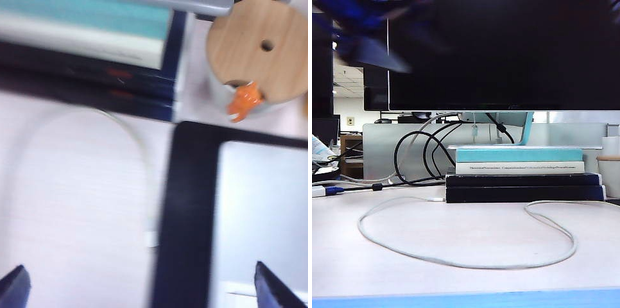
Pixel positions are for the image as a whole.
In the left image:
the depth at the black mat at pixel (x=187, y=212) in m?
approx. 0.291 meters
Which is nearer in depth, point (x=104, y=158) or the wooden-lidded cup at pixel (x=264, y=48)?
the wooden-lidded cup at pixel (x=264, y=48)
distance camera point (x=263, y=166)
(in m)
approx. 0.287 meters
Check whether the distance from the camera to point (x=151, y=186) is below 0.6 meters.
yep
